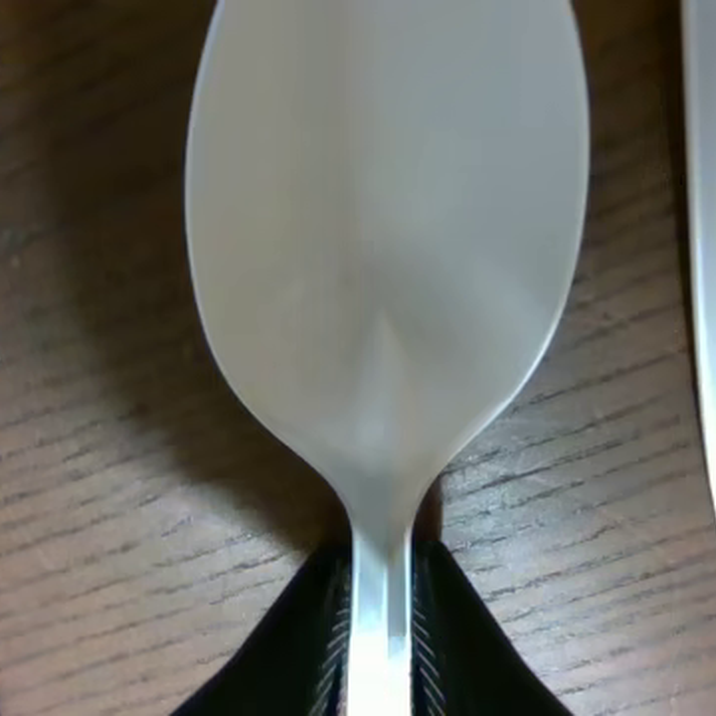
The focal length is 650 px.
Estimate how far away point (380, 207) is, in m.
0.071
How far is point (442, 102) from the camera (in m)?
0.066
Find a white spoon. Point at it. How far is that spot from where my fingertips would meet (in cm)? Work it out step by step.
Where the fingertips would meet: at (376, 592), depth ≈ 9.5 cm
White spoon: at (386, 187), depth ≈ 7.0 cm
Ahead = object depth - fingertip depth = 7.0 - 9.5 = -2.5 cm
Right of the fingertips ≈ 0.1 cm
Down from the fingertips ≈ -5.3 cm
Straight-line distance = √(ahead² + right² + down²) = √((-2.5)² + 0.1² + (-5.3)²) = 5.9 cm
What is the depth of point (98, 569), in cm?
9.5
